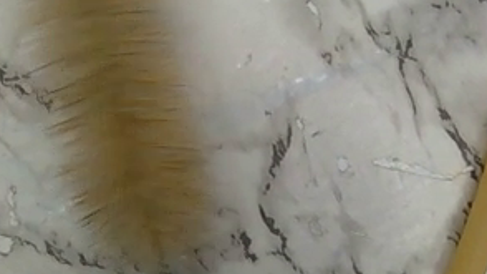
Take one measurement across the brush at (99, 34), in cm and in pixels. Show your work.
True size ~ 2.5 cm
Endpoints: (36, 52), (160, 17)
Size in the image = sqrt((160 - 36)**2 + (52 - 17)**2) = 129 px
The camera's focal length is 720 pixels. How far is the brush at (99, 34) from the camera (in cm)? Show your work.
Depth = focal length * true size / size in the image = 720 * 2.5 / 129 = 14.0 cm
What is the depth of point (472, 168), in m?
0.14
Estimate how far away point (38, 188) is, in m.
0.15
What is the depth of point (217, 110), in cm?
14.1
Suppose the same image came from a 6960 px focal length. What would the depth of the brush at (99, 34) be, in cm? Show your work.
Depth = focal length * true size / size in the image = 6960 * 2.5 / 129 = 134.9 cm
